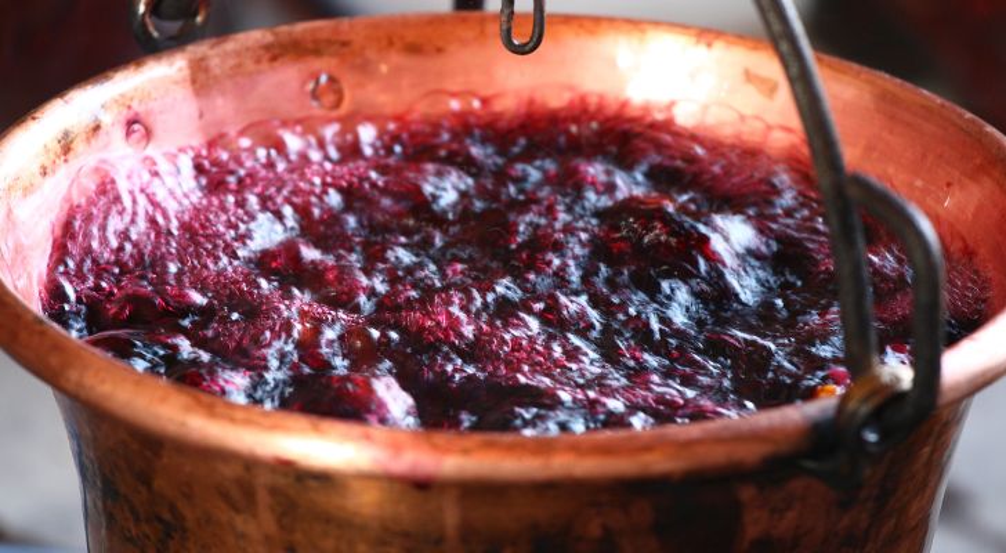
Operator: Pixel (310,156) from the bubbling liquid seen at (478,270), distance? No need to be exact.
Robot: The Euclidean distance from pixel (310,156) to the bubbling liquid seen at (478,270) measures 7 inches.
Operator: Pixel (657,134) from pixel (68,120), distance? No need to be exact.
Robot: The Euclidean distance from pixel (657,134) to pixel (68,120) measures 12 inches.
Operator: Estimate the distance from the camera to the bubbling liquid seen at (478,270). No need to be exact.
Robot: The estimated depth of the bubbling liquid seen at (478,270) from the camera is 30 inches.
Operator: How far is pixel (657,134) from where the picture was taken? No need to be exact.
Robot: The distance between the lens and pixel (657,134) is 36 inches.
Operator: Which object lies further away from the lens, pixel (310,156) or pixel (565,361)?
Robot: Ranking pixel (310,156) and pixel (565,361) by depth, the farther comes out as pixel (310,156).
